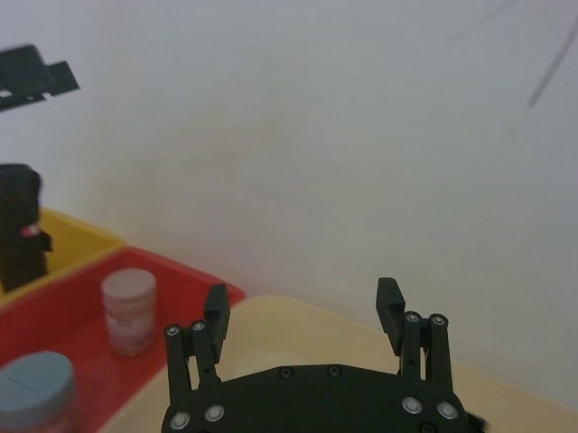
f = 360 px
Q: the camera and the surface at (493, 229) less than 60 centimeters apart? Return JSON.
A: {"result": true}
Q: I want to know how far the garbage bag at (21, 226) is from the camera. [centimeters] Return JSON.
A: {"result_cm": 38.1}
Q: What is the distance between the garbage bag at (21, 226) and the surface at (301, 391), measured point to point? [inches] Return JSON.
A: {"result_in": 15.8}
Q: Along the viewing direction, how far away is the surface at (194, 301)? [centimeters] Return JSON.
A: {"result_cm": 38.9}
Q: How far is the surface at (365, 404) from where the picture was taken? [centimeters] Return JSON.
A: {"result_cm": 10.2}
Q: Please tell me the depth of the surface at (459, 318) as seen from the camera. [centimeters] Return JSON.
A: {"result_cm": 35.0}
